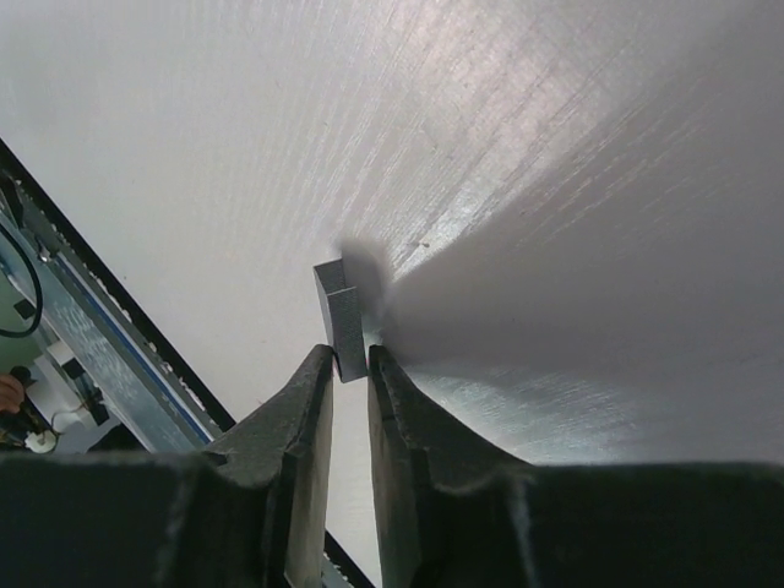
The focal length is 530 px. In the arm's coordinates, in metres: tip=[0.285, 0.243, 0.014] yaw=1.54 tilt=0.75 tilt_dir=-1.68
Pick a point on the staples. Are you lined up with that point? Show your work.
Staples: at (339, 315)
Where the gripper would land, going straight down: (362, 344)
Offset right in the image ≈ -0.002 m
Offset up in the image ≈ 0.018 m
Image right, in the arm's axes = (cos(yaw), sin(yaw)) = (cos(1.54), sin(1.54)) = (0.031, 1.000)
Image up, in the arm's axes = (-sin(yaw), cos(yaw)) = (-1.000, 0.031)
Move = offset right × image right + offset up × image up = -0.002 × (0.031, 1.000) + 0.018 × (-1.000, 0.031) = (-0.018, -0.001) m
Target = tip + move = (0.285, 0.243) + (-0.018, -0.001) = (0.267, 0.242) m
Distance to move = √((-0.018)² + (-0.001)²) = 0.018 m
Lined up (within 0.02 m)? 0.018 < 0.02, so yes
